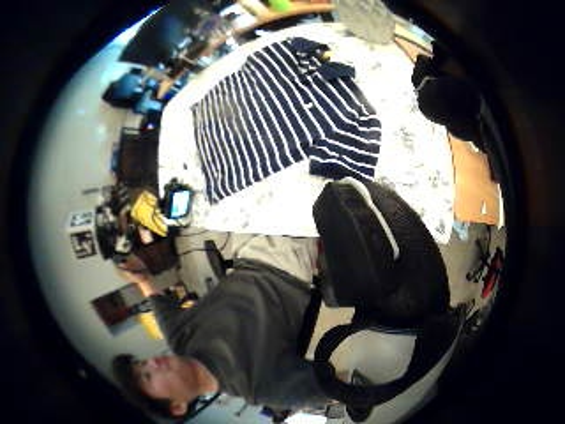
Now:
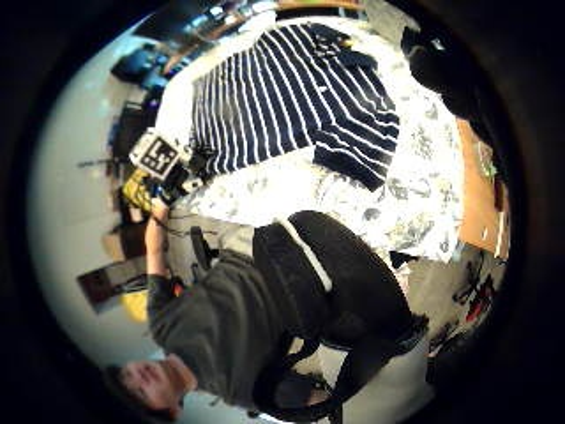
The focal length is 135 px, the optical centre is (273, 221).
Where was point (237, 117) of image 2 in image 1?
[238, 139]
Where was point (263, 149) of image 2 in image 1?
[265, 166]
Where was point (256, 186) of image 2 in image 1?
[264, 199]
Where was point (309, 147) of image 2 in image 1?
[305, 161]
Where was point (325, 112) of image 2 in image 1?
[314, 127]
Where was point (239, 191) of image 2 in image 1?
[248, 206]
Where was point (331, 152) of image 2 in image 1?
[323, 164]
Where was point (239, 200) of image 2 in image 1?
[249, 213]
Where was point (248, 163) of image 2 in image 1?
[253, 180]
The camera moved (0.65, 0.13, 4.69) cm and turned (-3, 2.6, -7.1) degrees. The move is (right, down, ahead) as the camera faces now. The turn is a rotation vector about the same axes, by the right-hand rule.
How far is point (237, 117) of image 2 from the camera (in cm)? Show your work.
In image 1: (238, 139)
Lens distortion: too large to triangulate
Estimated depth: about 30.3 cm
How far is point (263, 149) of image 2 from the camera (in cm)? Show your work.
In image 1: (265, 166)
Lens distortion: small
With the camera's turn undone = (265, 166) rotated by (3, -2.6, 7.1) degrees = (266, 156)
Disparity in y = 156 - 149 = 7 px, too small to triangulate
Estimated depth: about 29.0 cm
